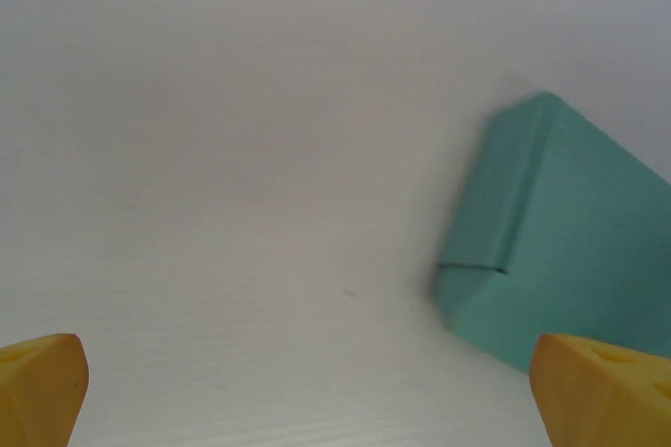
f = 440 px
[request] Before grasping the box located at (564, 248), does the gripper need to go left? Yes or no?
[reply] no
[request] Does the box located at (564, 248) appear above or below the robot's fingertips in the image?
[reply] above
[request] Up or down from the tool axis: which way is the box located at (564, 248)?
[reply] down
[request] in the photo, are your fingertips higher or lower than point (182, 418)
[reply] higher
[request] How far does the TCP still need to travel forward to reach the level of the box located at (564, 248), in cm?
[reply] approx. 11.1cm
